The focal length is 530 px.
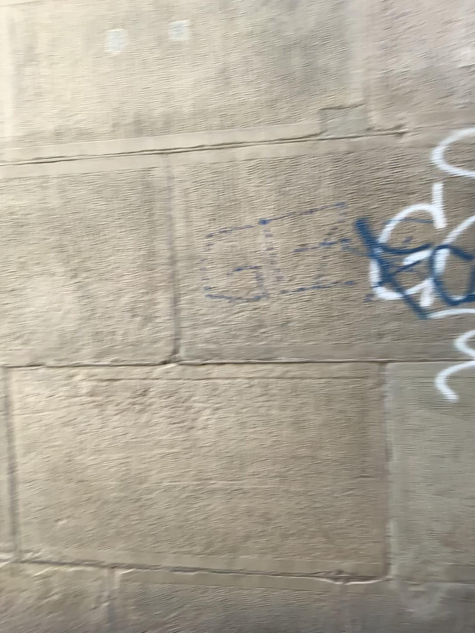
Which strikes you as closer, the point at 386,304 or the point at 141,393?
the point at 386,304

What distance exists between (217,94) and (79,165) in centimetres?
67

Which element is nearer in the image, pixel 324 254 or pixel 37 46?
pixel 324 254

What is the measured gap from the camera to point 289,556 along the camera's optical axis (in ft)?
7.31

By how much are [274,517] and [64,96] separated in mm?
2012

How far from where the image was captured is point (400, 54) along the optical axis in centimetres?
204

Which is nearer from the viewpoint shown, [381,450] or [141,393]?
[381,450]

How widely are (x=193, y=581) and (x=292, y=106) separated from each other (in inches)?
80.7

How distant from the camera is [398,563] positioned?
2.15 meters

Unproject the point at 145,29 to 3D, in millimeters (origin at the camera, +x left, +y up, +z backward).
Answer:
(386, 1190, -2205)

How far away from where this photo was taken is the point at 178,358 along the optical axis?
7.46 feet

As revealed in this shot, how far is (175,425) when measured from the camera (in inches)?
90.0

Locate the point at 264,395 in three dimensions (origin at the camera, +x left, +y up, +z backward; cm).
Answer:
(-11, -34, -221)

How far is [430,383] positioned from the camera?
209 cm

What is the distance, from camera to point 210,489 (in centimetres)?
227

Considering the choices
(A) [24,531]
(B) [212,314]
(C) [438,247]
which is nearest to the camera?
(C) [438,247]

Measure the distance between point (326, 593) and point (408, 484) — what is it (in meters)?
0.58

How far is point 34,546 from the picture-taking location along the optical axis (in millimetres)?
2432

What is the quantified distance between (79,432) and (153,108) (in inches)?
56.8

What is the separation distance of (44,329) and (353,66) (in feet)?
5.58

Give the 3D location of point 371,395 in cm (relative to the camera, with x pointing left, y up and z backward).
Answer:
(-54, -33, -213)

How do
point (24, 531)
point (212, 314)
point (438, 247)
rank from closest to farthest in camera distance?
point (438, 247) → point (212, 314) → point (24, 531)

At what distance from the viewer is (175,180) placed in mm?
2221
